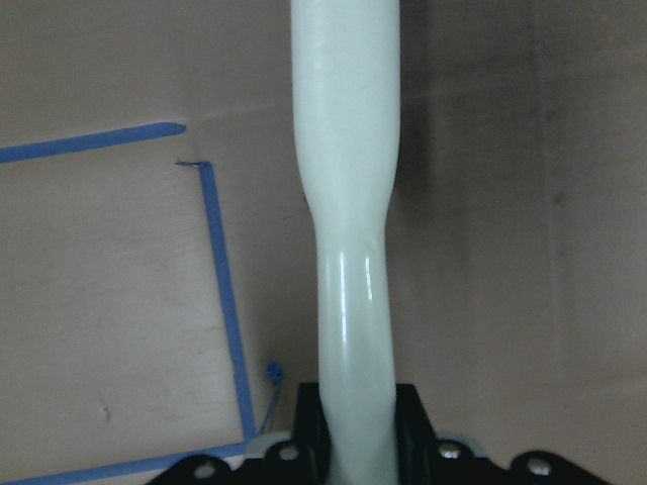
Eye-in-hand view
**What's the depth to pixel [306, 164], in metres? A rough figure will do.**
0.16 m

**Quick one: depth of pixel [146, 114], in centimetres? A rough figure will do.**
32 cm

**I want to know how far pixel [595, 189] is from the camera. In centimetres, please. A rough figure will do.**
34 cm

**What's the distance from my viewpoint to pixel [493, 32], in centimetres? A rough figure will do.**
32 cm

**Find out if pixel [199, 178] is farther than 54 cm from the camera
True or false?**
false

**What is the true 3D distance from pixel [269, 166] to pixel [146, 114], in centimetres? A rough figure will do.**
9 cm

